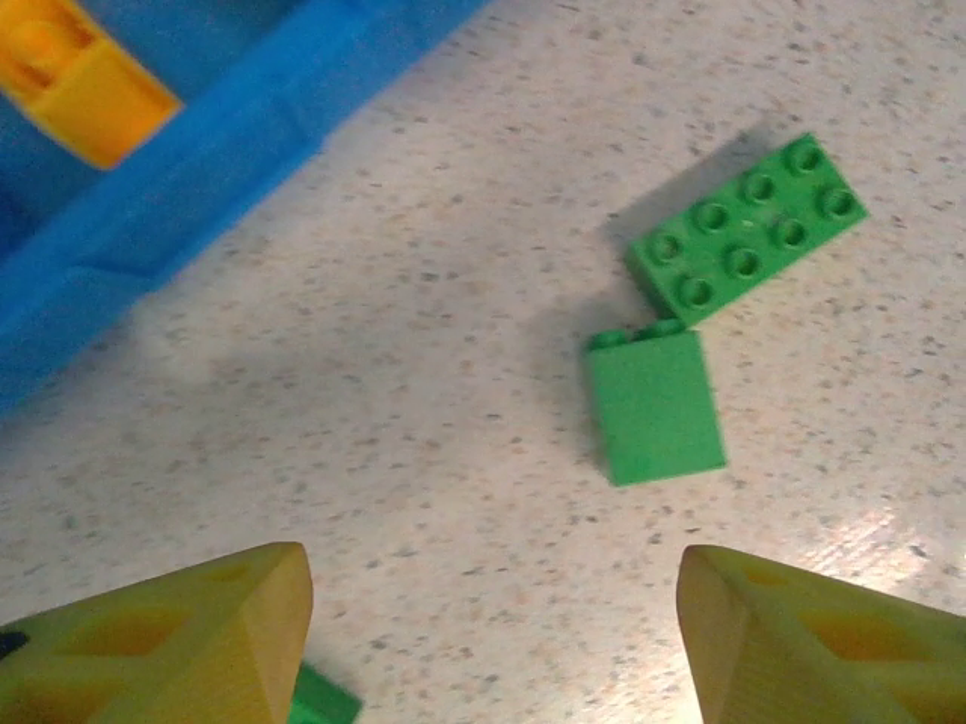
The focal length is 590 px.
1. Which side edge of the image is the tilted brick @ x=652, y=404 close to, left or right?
right
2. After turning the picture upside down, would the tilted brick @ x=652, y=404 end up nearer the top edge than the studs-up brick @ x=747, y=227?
yes
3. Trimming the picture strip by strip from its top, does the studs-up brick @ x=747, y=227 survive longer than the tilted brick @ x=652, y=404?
no
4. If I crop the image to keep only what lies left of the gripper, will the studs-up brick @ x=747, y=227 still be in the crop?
no
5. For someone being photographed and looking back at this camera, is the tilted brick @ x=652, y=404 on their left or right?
left
